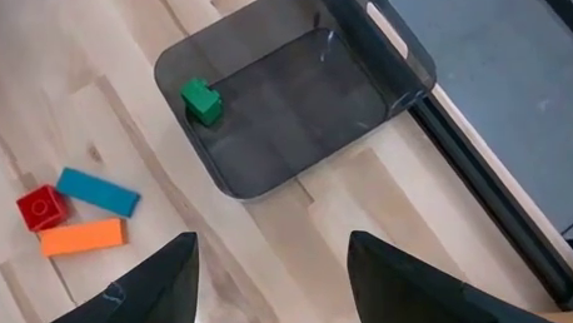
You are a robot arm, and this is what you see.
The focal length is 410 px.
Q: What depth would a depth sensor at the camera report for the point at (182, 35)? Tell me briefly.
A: The depth of the point at (182, 35) is 41.3 centimetres.
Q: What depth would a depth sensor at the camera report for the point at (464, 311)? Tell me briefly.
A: The depth of the point at (464, 311) is 6.7 centimetres.
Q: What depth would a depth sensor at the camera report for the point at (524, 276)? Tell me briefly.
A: The depth of the point at (524, 276) is 38.0 centimetres.
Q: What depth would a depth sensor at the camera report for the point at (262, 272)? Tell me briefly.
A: The depth of the point at (262, 272) is 36.1 centimetres.
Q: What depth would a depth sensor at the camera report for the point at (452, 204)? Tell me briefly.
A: The depth of the point at (452, 204) is 39.2 centimetres.
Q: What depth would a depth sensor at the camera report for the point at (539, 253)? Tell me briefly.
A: The depth of the point at (539, 253) is 37.3 centimetres.
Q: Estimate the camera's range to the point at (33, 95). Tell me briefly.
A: The point at (33, 95) is at a depth of 38.4 centimetres.
